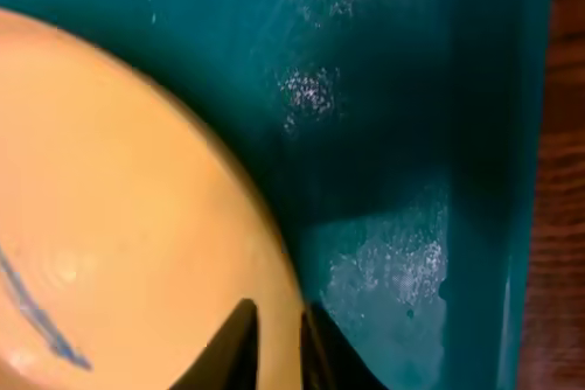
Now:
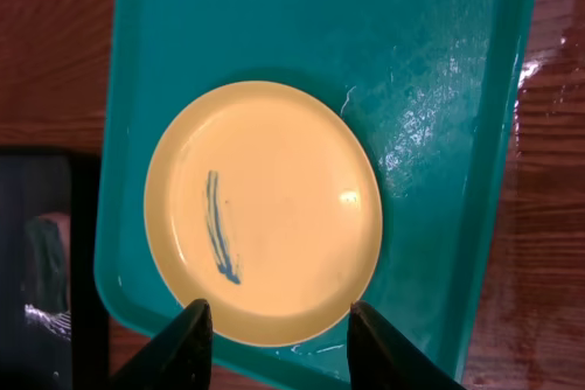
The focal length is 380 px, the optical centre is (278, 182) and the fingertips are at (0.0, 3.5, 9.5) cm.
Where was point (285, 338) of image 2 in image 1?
out of view
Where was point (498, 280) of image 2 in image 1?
[544, 314]
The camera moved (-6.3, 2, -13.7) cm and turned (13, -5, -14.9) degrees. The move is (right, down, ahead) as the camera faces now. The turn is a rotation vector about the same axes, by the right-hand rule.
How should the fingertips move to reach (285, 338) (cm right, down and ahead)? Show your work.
Same point in image 1: out of view, so can't triangulate
Depth by eye ~ 26.6 cm
Right of the camera = (x - centre x) * depth / focal length = (285 - 278) * 26.6 / 380 = 0.5 cm
Down from the camera = (y - centre y) * depth / focal length = (338 - 182) * 26.6 / 380 = 10.9 cm
From the fingertips = (right, down, depth) - fingertips = (0.5, 10.9, 26.6) - (0.0, 3.5, 9.5) = (0.5, 7.4, 17.1) cm
Would the fingertips close on that exact spot? no
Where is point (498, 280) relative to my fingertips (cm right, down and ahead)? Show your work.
Same point in image 1: (544, 314)
Lens distortion: small
Corrected for the turn = (544, 314) rotated by (-13, 5, 14.9) degrees = (575, 522)
Disparity in y = 522 - 280 = 242 px
Pixels from centre = 522 - 182 = 340 px
Depth = (focal length * move down - pixels from centre * move ahead) / disparity = (380 * 2 - 340 * (-13.7)) / 242 = (760 - (-4658)) / 242 = 5418 / 242 = 22.4 cm
Right of the camera ~ 13.1 cm
Down from the camera ~ 5.9 cm
From the fingertips = (right, down, depth) - fingertips = (13.1, 5.9, 22.4) - (0.0, 3.5, 9.5) = (13.1, 2.4, 12.9) cm
Would the fingertips close on that exact spot? no
